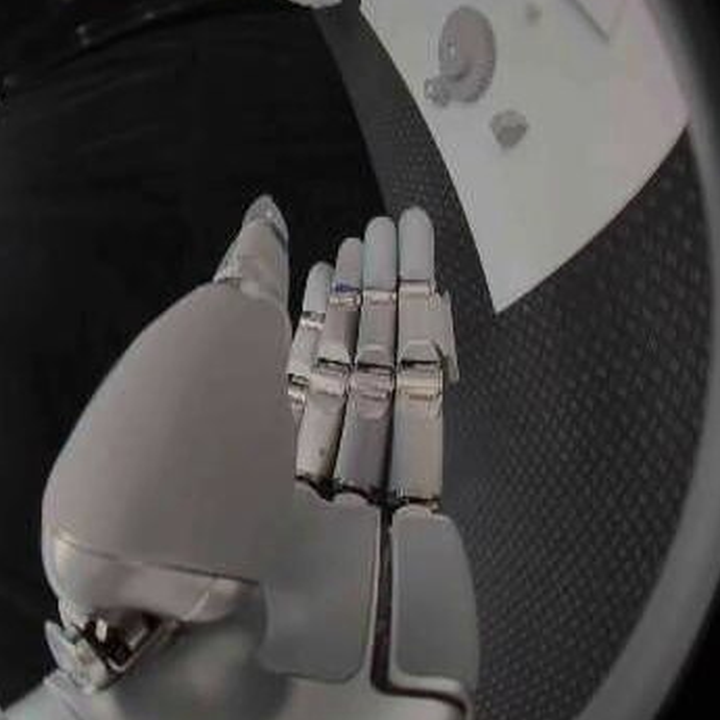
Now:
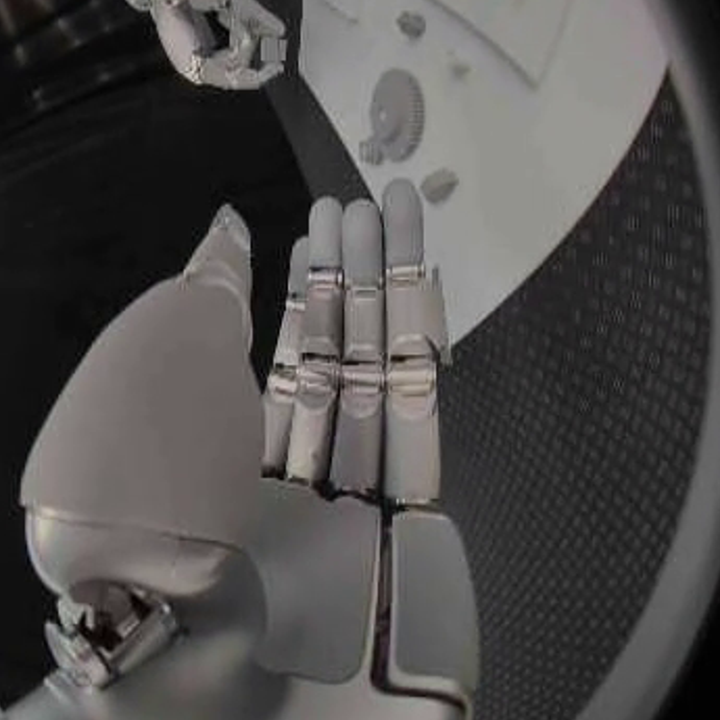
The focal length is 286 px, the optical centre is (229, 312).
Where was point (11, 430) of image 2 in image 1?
[43, 355]
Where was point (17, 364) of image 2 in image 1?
[53, 290]
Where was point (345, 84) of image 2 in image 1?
[410, 23]
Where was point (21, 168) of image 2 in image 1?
[64, 102]
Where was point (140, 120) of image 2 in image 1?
[187, 58]
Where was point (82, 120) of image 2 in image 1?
[127, 56]
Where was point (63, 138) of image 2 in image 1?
[107, 74]
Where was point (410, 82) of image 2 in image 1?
[481, 21]
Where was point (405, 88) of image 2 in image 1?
[477, 27]
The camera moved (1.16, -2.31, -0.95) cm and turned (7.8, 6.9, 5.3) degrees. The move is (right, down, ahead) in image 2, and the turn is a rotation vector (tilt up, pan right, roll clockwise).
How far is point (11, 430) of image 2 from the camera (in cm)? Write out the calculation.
In image 1: (43, 355)
Lens distortion: too large to triangulate
Depth by eye ≈ 63.1 cm
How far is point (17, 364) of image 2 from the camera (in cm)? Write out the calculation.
In image 1: (53, 290)
Lens distortion: too large to triangulate
Depth by eye ≈ 71.9 cm
